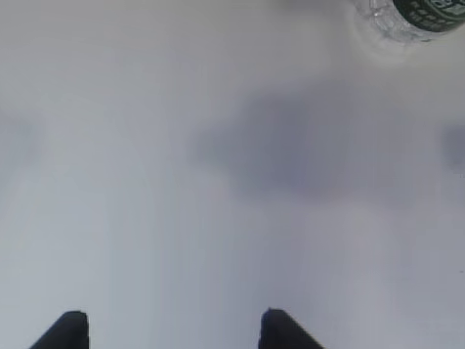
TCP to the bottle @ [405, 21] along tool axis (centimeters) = 21
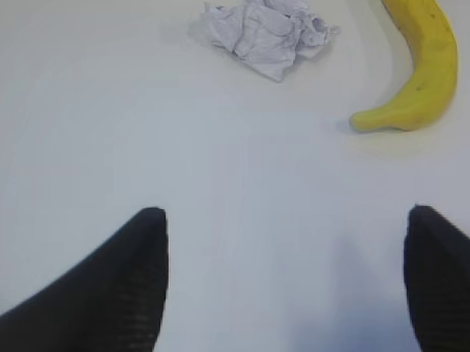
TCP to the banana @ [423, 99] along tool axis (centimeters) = 26
